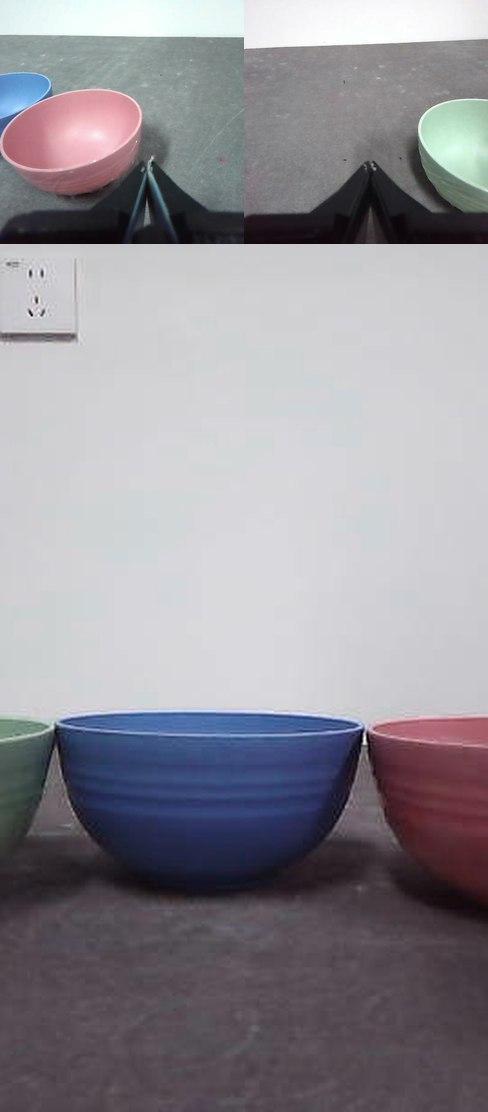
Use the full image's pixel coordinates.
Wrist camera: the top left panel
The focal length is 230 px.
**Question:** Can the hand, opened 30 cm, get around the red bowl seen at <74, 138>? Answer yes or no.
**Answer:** Yes

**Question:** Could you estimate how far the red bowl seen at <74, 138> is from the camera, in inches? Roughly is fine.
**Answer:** Approximately 12 in

